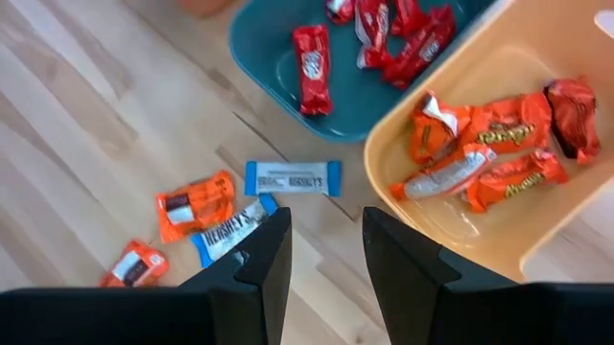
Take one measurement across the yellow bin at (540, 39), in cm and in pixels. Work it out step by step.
True span ~ 14.2 cm
Opposite edges: (448, 59), (598, 189)
Span in the image = sqrt((598 - 448)**2 + (189 - 59)**2) = 198 px
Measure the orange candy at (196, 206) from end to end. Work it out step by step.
True span ~ 8.4 cm
Opposite edges: (159, 220), (234, 192)
Span in the image = sqrt((234 - 159)**2 + (220 - 192)**2) = 80 px
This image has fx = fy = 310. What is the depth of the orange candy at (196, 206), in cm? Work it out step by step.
Depth = focal length * true span / span in the image = 310 * 8.4 / 80 = 32.5 cm
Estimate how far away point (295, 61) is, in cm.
30.8
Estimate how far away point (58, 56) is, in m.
0.373
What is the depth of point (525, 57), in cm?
27.1
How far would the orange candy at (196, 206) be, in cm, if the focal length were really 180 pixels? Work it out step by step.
Depth = focal length * true span / span in the image = 180 * 8.4 / 80 = 18.9 cm
